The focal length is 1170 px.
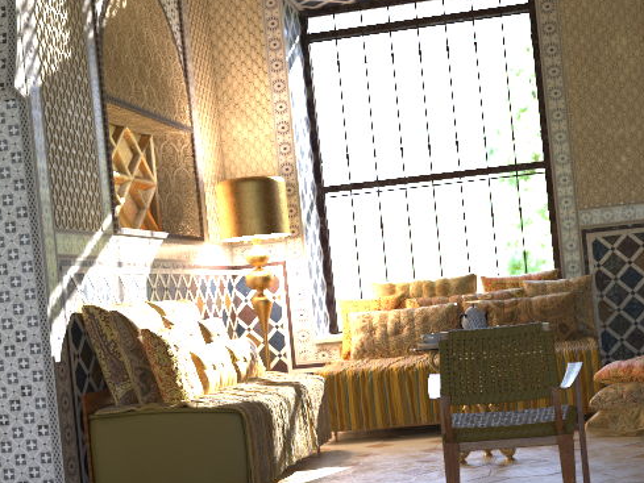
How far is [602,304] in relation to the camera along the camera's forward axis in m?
12.5

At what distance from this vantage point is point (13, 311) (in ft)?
27.8

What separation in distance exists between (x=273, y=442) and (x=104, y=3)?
4140mm

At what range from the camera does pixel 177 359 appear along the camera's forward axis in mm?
8894

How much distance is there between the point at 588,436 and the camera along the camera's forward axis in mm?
10327

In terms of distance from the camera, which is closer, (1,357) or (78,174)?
(1,357)

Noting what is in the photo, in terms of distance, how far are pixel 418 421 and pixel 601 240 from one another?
115 inches

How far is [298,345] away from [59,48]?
16.6ft

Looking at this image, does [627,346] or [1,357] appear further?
[627,346]

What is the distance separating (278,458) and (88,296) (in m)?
1.97

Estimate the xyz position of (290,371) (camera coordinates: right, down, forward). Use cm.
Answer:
(-36, 148, 1317)

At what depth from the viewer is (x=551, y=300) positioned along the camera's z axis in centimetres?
1190

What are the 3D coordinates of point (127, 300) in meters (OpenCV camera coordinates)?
(-1.67, 0.51, 10.04)

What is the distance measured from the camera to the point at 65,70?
30.5ft

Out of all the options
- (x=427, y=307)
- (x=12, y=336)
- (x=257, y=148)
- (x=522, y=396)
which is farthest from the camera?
(x=257, y=148)

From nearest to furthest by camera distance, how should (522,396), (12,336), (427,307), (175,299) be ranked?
(522,396) → (12,336) → (175,299) → (427,307)

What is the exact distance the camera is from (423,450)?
34.4 ft

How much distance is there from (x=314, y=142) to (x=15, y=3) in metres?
6.07

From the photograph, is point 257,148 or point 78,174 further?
point 257,148

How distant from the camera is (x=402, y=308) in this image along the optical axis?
494 inches

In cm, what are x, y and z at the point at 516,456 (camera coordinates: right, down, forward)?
(162, 178, 956)

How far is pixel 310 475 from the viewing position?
9.65 meters

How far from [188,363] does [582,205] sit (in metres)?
5.37
